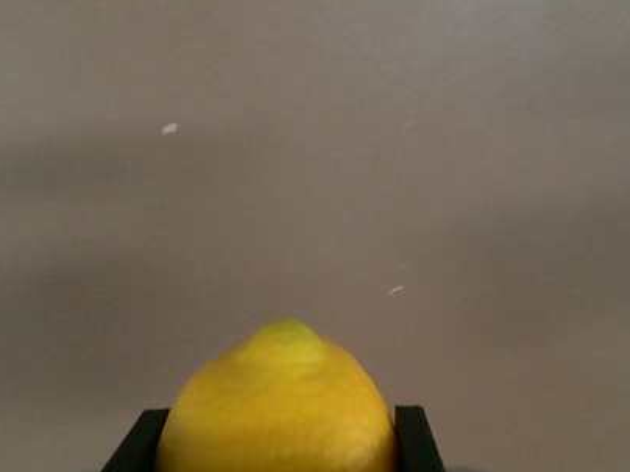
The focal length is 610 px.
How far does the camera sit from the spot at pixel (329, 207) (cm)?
Approximately 34.1 cm.

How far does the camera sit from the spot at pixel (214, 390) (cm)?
Approximately 13.4 cm.

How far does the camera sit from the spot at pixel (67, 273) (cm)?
Approximately 33.9 cm.

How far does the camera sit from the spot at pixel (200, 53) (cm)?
Approximately 31.3 cm.

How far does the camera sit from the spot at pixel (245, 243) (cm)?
Approximately 34.2 cm.

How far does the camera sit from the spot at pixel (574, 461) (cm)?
Approximately 40.0 cm.

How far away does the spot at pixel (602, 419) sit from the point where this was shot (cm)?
Approximately 39.3 cm.

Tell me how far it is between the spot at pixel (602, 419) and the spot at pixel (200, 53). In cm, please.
Approximately 33.8 cm.

